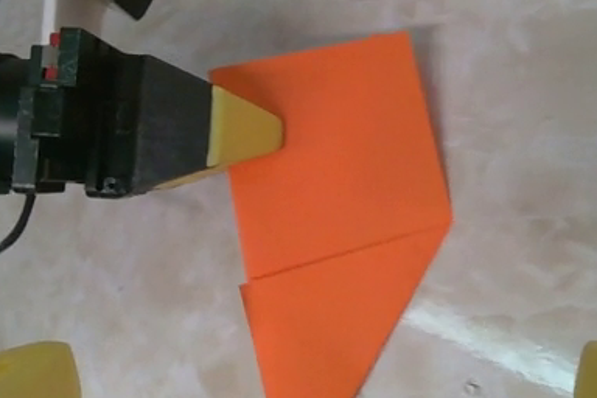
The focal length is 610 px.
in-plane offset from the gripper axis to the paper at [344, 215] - Right by 0.8cm, then down by 7.1cm.
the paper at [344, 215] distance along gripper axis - 15.5cm.
